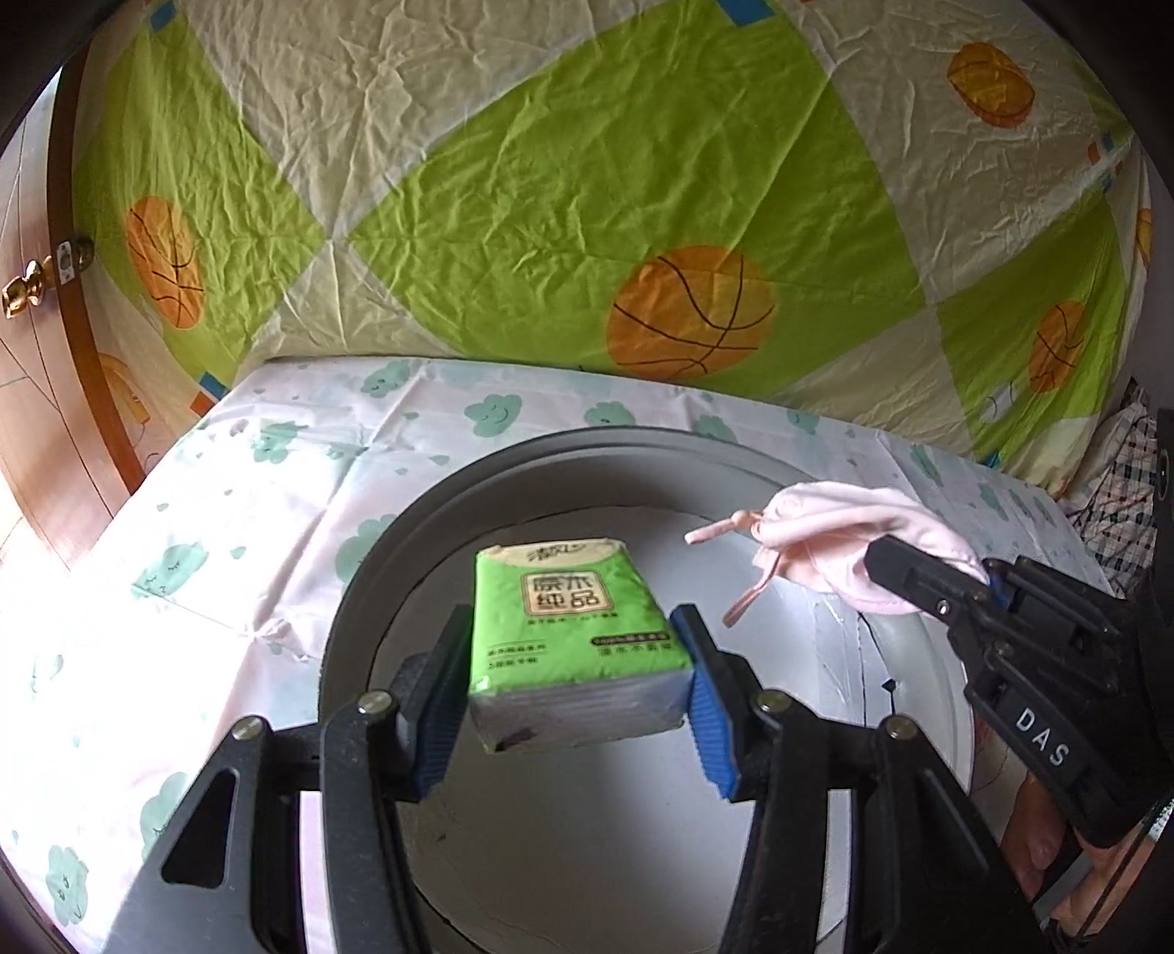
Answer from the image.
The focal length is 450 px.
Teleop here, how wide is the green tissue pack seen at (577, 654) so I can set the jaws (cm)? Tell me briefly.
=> Close to 4.7 cm.
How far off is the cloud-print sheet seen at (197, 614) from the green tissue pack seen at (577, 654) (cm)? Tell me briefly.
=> Roughly 23.3 cm in a straight line.
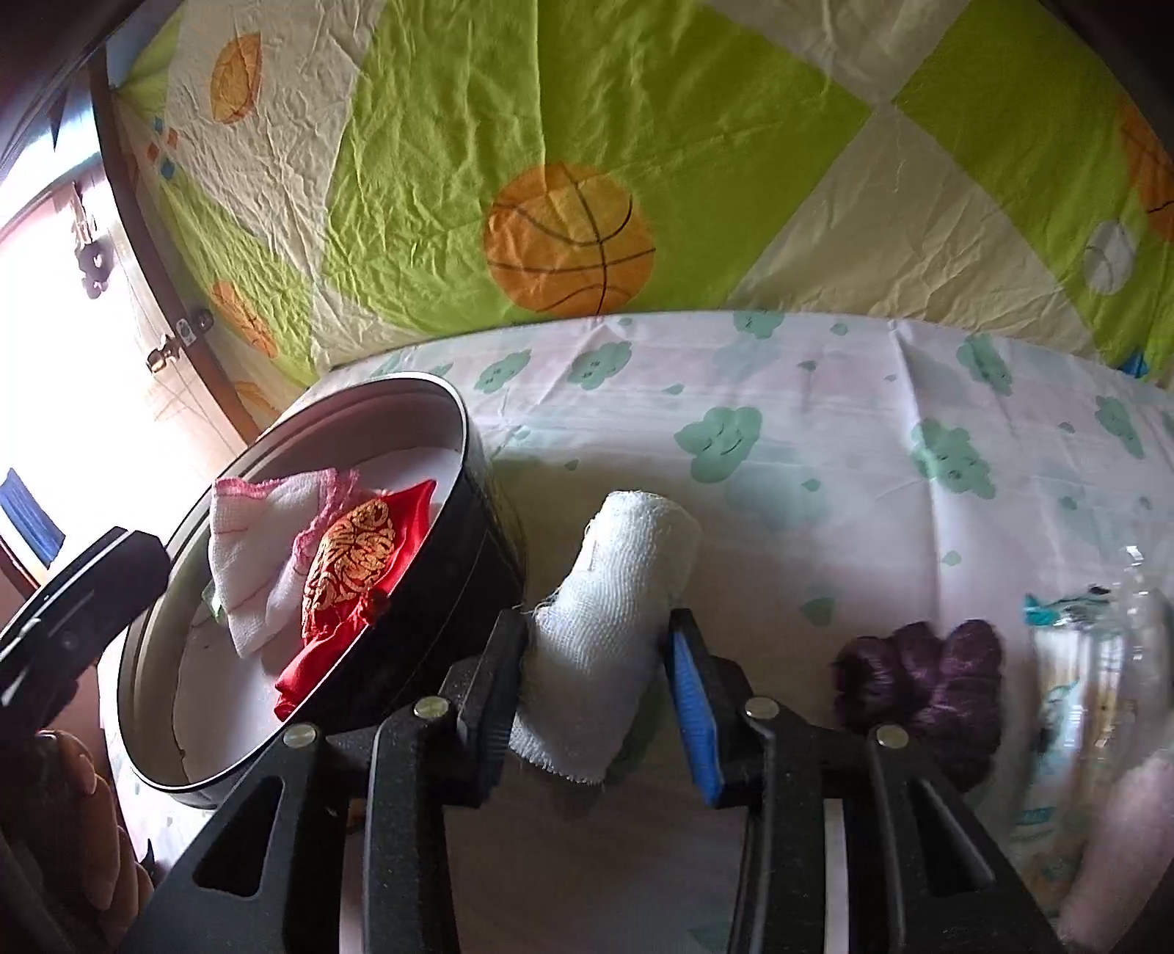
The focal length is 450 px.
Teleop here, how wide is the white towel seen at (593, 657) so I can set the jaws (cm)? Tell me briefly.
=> Close to 3.3 cm.
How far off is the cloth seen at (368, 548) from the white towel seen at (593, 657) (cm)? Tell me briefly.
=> Roughly 11.0 cm in a straight line.
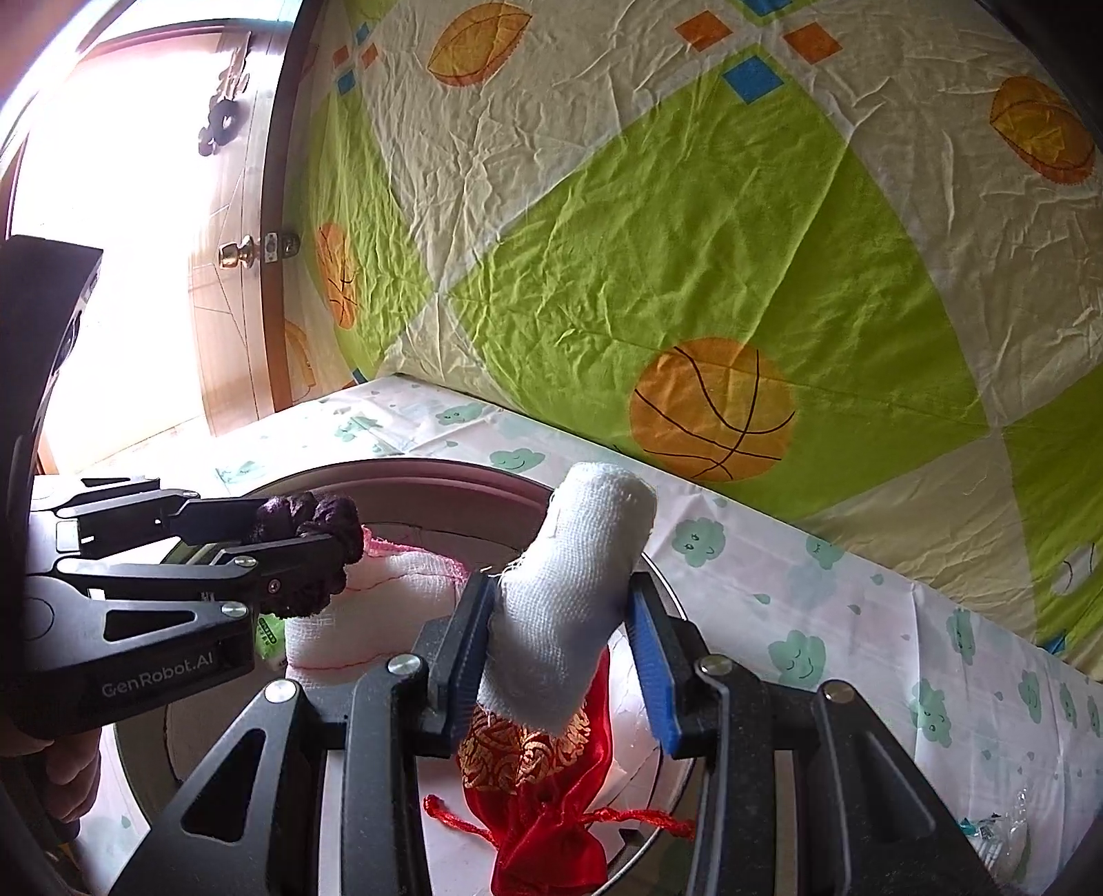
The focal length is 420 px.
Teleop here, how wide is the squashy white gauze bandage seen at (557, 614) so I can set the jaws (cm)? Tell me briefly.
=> Close to 3.4 cm.
